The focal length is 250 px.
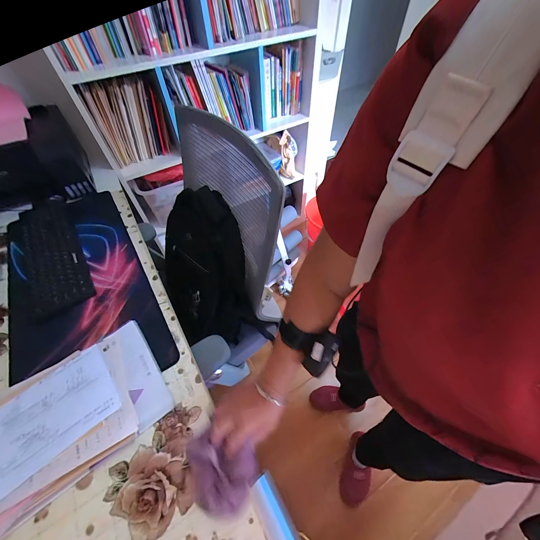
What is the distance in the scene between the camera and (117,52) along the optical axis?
0.761 meters

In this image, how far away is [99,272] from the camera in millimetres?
636

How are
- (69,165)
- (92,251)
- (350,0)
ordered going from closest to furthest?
(92,251) < (69,165) < (350,0)

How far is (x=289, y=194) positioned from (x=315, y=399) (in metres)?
1.246

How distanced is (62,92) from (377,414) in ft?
5.177

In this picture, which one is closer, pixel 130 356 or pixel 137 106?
pixel 130 356

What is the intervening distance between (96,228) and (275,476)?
104.6 centimetres

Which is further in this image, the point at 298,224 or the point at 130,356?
the point at 298,224

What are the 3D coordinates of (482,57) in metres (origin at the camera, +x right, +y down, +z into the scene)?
(0.116, -0.116, 0.135)

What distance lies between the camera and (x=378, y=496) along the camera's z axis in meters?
0.904

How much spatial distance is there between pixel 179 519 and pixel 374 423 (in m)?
0.912

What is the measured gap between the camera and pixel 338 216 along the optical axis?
0.273 metres

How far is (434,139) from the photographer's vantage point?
0.520 ft

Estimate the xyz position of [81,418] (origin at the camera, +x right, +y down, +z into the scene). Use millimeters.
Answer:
(-295, 232, 388)

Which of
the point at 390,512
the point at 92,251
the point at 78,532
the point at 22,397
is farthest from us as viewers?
the point at 390,512

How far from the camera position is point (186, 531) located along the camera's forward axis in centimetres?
35.7

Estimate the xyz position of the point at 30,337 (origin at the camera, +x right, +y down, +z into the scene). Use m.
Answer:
(-0.516, 0.145, 0.535)

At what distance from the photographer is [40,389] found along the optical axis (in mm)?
416

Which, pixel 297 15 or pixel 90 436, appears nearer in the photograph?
pixel 90 436

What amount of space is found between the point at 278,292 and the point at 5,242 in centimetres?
114.3

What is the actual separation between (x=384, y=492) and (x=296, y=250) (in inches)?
41.99

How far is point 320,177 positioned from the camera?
2086 millimetres

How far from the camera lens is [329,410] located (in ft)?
3.446
